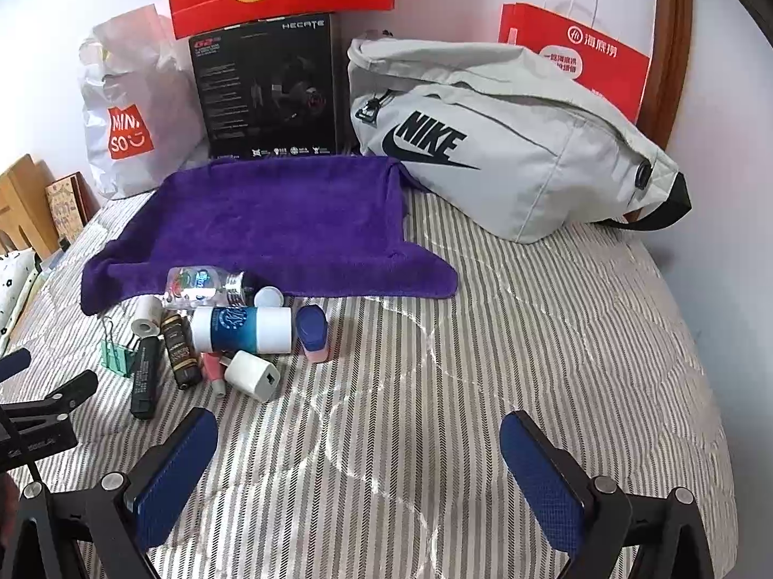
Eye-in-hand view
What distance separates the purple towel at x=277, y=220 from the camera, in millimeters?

360

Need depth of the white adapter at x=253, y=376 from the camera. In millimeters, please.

216

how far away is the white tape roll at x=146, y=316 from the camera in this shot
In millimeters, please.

253

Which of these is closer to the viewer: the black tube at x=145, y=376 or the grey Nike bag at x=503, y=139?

black tube

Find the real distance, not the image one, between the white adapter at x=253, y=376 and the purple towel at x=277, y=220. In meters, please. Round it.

0.21

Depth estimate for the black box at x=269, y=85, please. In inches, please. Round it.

15

